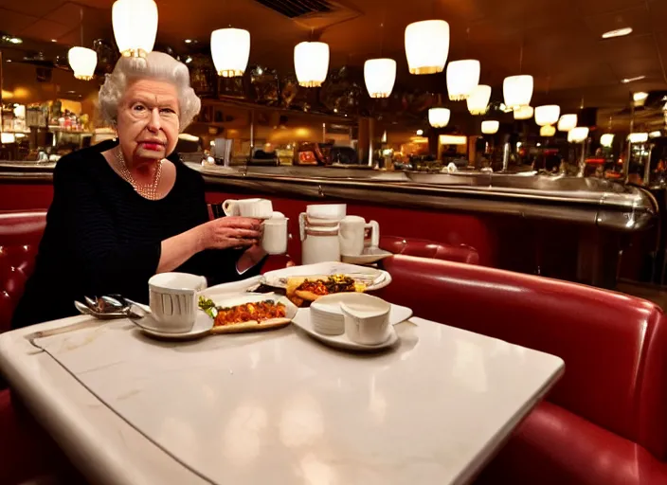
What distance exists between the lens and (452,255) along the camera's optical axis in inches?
79.4

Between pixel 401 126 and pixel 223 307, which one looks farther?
pixel 401 126

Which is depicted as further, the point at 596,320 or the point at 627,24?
the point at 627,24

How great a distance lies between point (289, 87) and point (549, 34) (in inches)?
157

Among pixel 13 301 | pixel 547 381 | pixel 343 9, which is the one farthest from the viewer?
pixel 343 9

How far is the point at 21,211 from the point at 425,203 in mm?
1765

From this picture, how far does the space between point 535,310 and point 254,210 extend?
784 mm

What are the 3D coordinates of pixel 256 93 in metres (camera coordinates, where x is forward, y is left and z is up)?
(8.29, 1.26, 2.43)

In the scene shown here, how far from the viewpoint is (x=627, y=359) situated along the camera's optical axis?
43.4 inches

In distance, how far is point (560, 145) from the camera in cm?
992

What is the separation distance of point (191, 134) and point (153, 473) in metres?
8.71

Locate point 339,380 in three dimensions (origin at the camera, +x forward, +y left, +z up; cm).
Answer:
(81, -1, -22)

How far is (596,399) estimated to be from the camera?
1.16m

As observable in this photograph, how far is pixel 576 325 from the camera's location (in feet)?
3.89

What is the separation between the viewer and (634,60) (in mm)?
7465

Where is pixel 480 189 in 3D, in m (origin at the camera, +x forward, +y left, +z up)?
(2.37, -0.69, 0.25)

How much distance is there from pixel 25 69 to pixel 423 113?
689 centimetres

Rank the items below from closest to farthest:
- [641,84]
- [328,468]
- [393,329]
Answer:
[328,468]
[393,329]
[641,84]

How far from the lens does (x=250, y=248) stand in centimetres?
172

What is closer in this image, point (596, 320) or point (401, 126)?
point (596, 320)

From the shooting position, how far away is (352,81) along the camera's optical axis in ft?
28.2

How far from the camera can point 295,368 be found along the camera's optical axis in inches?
33.6

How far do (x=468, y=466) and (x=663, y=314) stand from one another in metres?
0.77
